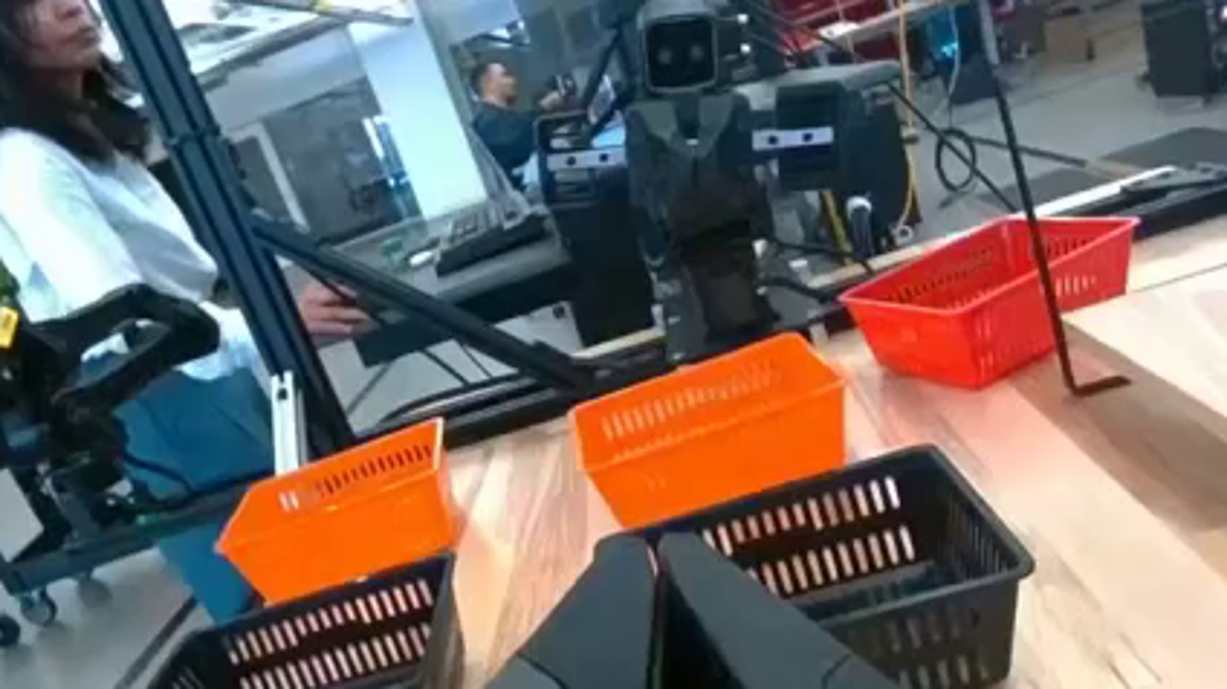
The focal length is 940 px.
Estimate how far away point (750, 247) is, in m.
0.719
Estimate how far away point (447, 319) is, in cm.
80.8
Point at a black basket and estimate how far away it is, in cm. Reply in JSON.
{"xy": [878, 542], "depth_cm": 41.4}
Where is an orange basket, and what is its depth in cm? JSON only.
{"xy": [351, 516], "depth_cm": 61.5}
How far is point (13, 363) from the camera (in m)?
0.726
